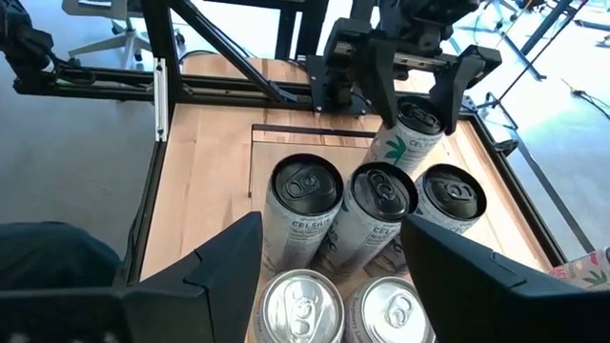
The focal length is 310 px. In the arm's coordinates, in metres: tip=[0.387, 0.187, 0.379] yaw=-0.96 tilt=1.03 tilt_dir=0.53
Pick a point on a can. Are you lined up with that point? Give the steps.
Can: at (409, 143)
Where the gripper would land if lowered vertically: (300, 312)
Offset right in the picture ≈ 0.099 m
Offset up in the picture ≈ 0.150 m
Picture right, in the arm's axes = (cos(yaw), sin(yaw)) = (cos(-0.96), sin(-0.96)) = (0.574, -0.819)
Picture up, in the arm's axes = (-sin(yaw), cos(yaw)) = (0.819, 0.574)
Move = offset right × picture right + offset up × picture up = 0.099 × (0.574, -0.819) + 0.150 × (0.819, 0.574) = (0.180, 0.005) m
Target = tip + move = (0.387, 0.187) + (0.180, 0.005) = (0.567, 0.192) m
Distance to move = √(0.180² + 0.005²) = 0.180 m
Lined up (within 0.02 m)? 0.180 ≥ 0.02, so no
